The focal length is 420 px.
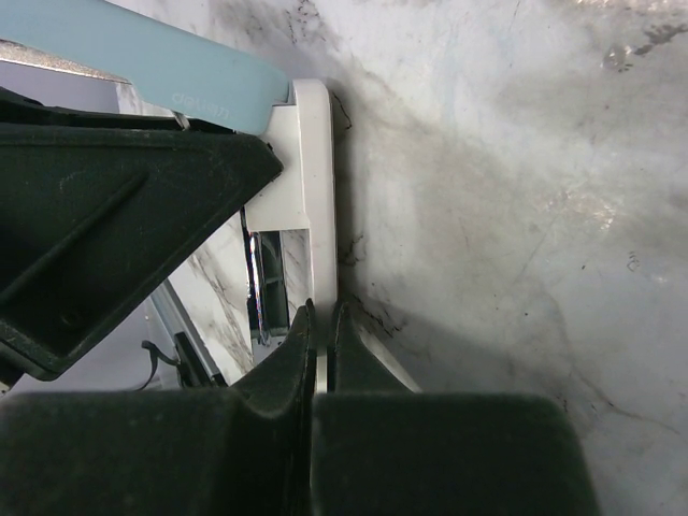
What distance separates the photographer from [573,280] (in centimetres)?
8.5

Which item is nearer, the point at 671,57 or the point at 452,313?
the point at 671,57

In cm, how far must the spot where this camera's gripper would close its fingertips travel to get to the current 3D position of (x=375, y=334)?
1.8

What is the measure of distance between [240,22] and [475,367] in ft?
0.538

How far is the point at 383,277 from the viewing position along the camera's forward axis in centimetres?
13.8

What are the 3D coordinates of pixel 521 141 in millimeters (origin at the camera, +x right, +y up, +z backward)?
(36, 25, -87)

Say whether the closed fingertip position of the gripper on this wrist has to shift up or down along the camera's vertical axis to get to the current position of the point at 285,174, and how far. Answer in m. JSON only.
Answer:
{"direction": "up", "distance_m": 0.045}

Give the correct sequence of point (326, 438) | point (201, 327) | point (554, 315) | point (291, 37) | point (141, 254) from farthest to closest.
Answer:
point (201, 327), point (291, 37), point (141, 254), point (554, 315), point (326, 438)

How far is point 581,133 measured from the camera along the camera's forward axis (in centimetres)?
7.8

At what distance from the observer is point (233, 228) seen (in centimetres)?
24.4

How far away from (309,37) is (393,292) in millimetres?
89

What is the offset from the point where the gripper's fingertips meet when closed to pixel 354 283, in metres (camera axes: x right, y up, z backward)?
(0.009, 0.011, -0.004)

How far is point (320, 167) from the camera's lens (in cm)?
12.6

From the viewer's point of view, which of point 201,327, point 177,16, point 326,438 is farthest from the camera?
point 201,327

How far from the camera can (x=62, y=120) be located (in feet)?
0.429

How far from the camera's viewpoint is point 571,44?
0.075 m

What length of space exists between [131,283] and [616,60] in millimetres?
122

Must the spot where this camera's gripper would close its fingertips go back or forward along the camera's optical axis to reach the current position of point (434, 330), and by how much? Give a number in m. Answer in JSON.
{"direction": "back", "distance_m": 0.025}

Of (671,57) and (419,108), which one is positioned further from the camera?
(419,108)

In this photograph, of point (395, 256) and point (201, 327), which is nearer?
point (395, 256)

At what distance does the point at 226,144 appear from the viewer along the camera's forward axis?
0.376 feet

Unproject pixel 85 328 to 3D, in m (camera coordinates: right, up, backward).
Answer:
(-0.072, -0.019, -0.115)

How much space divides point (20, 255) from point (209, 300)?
22.7cm

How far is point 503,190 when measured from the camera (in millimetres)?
94

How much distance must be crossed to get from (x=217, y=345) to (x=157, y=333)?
12.27 inches

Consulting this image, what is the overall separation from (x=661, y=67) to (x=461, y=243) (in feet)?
0.175

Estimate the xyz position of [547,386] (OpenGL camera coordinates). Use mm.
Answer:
(46, -29, -97)
